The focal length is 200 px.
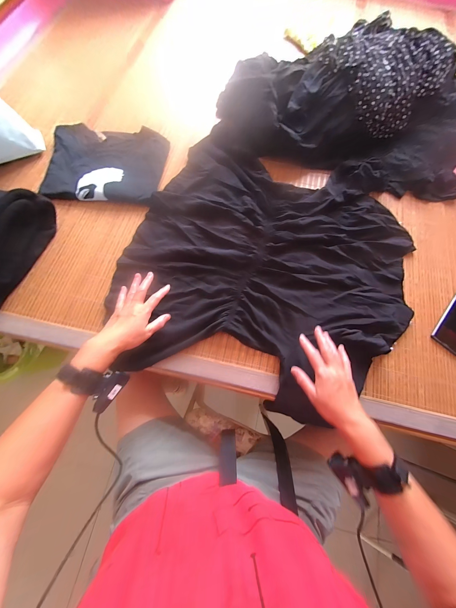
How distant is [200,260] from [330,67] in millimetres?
632

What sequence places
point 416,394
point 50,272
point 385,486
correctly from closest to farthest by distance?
point 385,486
point 416,394
point 50,272

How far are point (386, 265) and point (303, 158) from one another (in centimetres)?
38.8

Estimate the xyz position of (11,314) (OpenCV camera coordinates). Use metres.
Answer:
(-0.473, 0.023, 0.446)

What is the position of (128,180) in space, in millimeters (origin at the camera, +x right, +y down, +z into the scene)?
(-272, -339, 561)

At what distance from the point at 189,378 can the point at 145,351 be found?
0.358 ft

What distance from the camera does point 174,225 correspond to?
0.528 metres

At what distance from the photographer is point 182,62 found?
807mm

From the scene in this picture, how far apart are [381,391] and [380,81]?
0.796 m

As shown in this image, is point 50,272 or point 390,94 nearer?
point 50,272

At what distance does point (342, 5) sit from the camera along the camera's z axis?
88.8 cm

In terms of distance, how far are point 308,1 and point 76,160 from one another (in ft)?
4.240

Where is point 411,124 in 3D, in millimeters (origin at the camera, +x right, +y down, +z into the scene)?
(554, -542, 616)

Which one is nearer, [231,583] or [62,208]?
[231,583]

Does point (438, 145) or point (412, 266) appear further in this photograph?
point (438, 145)

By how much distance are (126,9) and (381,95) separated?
1089 mm

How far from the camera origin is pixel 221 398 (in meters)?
1.024

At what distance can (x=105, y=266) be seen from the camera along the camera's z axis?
504 mm

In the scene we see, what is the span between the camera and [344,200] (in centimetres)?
56.8

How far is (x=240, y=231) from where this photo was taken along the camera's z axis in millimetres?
532

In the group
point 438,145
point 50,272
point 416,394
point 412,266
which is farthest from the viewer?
point 438,145

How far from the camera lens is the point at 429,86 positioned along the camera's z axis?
593 millimetres

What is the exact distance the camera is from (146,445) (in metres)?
0.438
